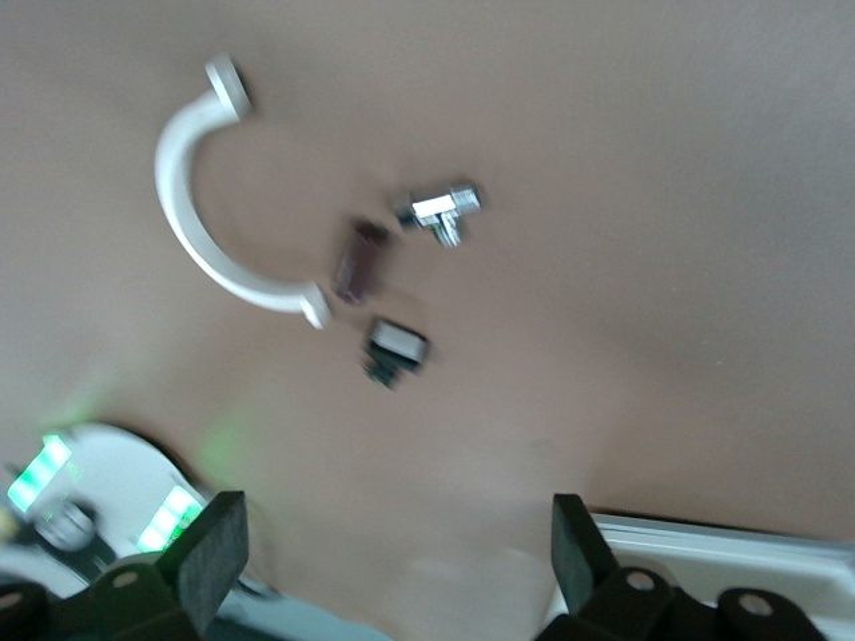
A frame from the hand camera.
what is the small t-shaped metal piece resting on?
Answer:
the brownish tabletop
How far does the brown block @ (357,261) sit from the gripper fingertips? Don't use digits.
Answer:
Twenty-five centimetres.
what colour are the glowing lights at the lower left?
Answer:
bright green
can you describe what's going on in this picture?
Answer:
a gripper with two dark fingers is hovering over a plain brownish surface with a few small parts grouped together on it, including a curved handle-like piece and a shiny metal fitting. there's a round device with lit-up strips in the lower left and the edge of a pale tray or box in the lower right.
